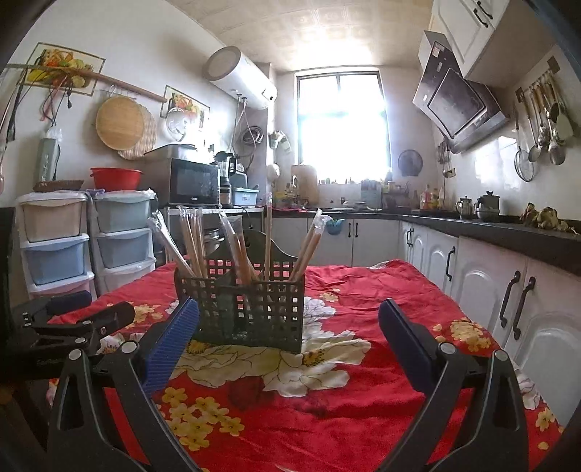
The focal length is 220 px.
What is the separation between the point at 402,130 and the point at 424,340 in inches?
108.01

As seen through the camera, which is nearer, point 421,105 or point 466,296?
point 466,296

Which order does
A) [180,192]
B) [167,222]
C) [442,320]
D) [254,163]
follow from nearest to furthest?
[442,320], [167,222], [180,192], [254,163]

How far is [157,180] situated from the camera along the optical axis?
108.1 centimetres

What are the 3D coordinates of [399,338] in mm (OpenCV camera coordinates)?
(47, 43, 80)

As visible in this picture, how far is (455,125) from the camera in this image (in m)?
1.151

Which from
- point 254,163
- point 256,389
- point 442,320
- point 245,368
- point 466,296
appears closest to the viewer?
point 256,389

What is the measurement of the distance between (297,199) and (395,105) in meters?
1.717

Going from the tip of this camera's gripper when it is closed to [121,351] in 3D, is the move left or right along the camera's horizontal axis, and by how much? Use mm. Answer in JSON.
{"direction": "left", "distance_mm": 63}

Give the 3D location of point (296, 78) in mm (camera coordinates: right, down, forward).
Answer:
(111, -2183, 2475)

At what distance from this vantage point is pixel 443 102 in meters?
1.089

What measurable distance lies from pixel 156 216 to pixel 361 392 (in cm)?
33.1

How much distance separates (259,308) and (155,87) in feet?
5.735

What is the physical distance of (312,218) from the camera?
200.9cm

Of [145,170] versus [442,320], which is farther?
[145,170]

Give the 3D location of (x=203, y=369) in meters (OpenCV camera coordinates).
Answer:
(-0.104, 0.159, 0.224)

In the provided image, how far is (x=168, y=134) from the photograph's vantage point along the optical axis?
136.0 centimetres

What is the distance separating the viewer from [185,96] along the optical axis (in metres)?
1.435

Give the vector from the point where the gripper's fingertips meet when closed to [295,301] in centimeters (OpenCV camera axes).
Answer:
(0.7, 4.1, 14.1)

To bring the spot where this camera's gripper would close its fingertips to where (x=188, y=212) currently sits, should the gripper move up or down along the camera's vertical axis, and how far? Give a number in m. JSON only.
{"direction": "up", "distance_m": 0.080}

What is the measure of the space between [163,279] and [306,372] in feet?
1.595

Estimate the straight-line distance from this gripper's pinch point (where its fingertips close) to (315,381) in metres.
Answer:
0.156

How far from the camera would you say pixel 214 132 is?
6.170 ft

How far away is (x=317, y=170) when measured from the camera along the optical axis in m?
2.554

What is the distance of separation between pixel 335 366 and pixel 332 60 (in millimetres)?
3118

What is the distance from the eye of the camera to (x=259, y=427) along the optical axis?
0.147 metres

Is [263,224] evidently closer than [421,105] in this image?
No
